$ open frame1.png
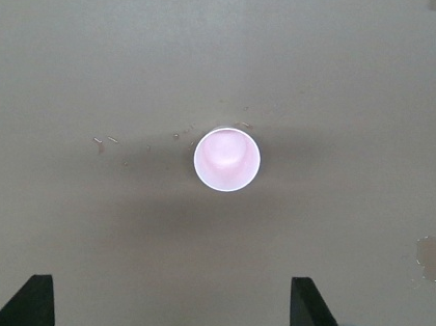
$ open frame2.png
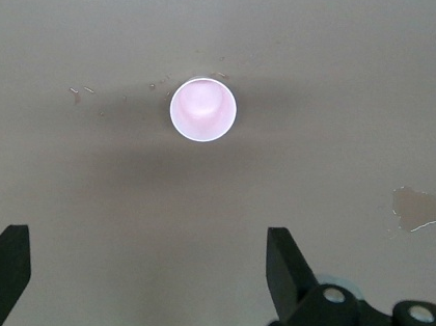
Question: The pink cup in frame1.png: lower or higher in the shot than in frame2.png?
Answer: lower

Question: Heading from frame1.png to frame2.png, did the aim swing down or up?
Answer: down

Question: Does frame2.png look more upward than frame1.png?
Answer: no

